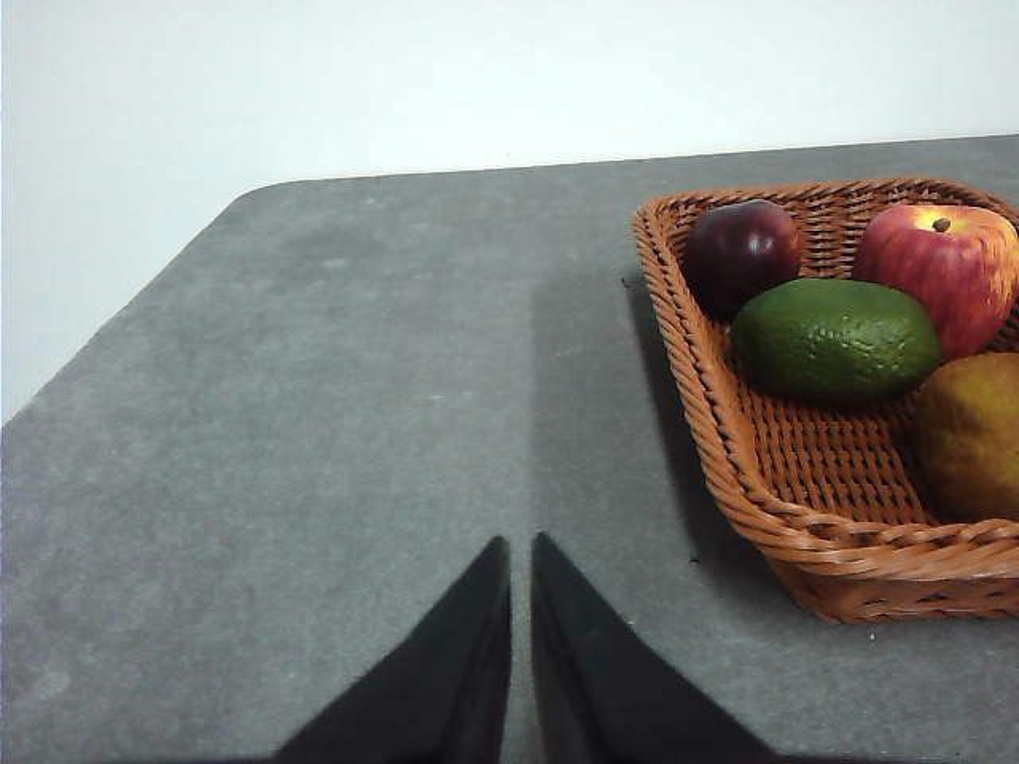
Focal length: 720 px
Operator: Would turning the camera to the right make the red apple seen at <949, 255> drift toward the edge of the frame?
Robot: no
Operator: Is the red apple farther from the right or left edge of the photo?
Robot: left
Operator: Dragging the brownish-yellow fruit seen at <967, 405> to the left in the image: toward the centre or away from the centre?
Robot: toward the centre
